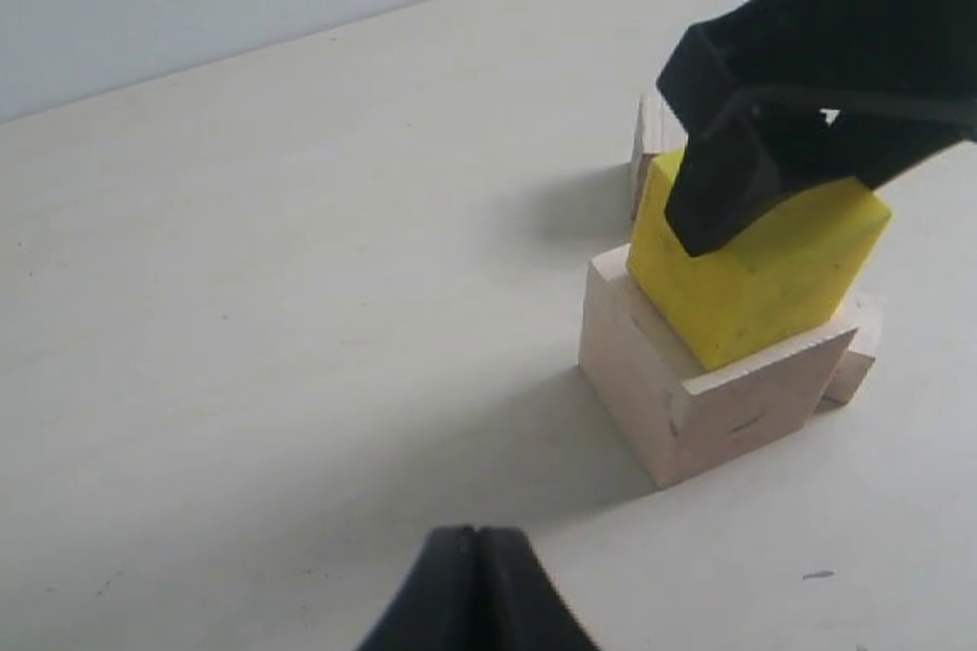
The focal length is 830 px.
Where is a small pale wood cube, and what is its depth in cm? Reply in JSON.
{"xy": [687, 418], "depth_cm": 33.2}
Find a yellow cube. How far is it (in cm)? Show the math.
Position in the image: (780, 278)
Edge pixels: (631, 249), (849, 285)
Apparent span = √((849 - 631)² + (285 - 249)²) = 221 px
Real span ≈ 8.2 cm
Distance = focal length · real span / apparent span = 830 · 8.2 / 221 = 30.8 cm
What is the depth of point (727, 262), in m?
0.280
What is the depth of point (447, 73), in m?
0.568
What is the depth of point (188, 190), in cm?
51.0
